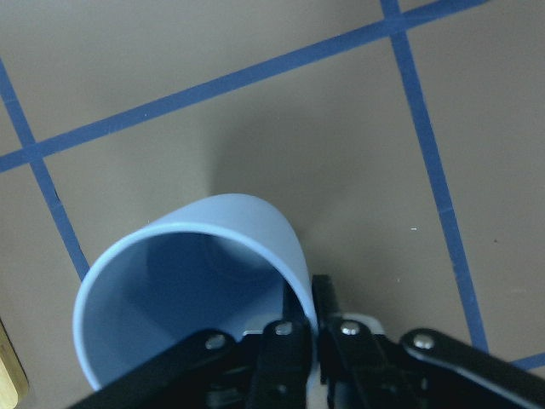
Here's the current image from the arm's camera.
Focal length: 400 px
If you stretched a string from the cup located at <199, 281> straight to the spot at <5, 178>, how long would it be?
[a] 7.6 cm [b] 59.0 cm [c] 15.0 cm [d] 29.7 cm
[c] 15.0 cm
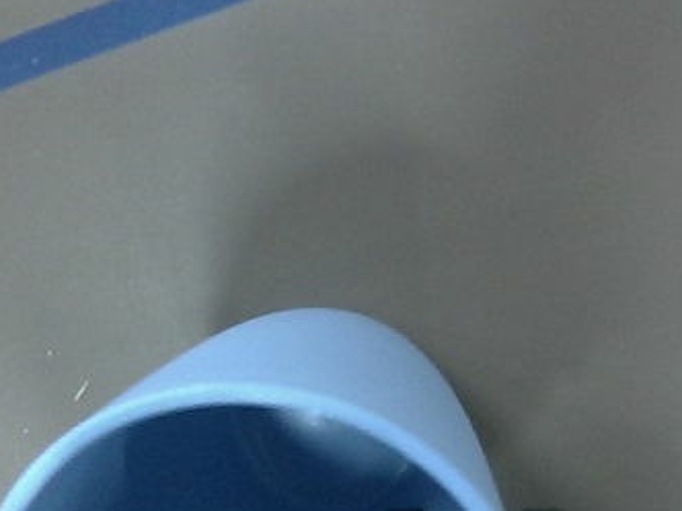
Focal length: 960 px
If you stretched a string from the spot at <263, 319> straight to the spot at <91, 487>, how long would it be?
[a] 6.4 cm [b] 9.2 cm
[a] 6.4 cm
